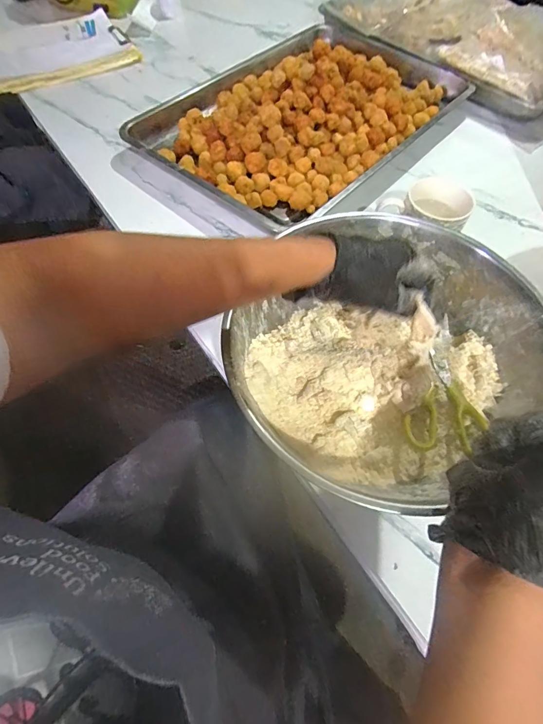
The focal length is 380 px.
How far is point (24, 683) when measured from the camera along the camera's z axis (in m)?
0.164

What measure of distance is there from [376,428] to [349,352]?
3.22 inches

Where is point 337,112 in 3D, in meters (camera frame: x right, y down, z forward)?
(0.114, -0.434, 0.658)

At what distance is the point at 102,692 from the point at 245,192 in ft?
1.989

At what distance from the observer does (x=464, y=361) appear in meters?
0.413

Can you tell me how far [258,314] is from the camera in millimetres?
419

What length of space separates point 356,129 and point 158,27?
67.9 centimetres

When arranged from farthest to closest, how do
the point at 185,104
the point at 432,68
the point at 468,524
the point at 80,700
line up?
the point at 432,68
the point at 185,104
the point at 468,524
the point at 80,700

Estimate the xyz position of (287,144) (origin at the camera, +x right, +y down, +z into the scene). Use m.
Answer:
(0.027, -0.356, 0.620)

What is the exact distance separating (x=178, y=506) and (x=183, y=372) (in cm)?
33.7

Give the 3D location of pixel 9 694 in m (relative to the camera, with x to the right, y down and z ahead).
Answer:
(-0.110, 0.139, 0.158)

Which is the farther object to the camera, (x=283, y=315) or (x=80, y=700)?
(x=283, y=315)

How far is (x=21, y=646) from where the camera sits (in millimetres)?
170

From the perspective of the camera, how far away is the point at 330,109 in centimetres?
65.6

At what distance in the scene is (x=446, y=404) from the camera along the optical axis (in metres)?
0.394

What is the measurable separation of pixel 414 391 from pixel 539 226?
451mm

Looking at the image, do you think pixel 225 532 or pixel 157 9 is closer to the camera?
pixel 225 532

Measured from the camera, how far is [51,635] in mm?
182

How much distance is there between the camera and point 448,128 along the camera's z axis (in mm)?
754

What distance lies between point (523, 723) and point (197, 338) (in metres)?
0.418

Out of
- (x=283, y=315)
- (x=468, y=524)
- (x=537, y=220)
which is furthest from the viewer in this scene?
(x=537, y=220)

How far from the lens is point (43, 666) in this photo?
172mm

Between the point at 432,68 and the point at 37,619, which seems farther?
the point at 432,68
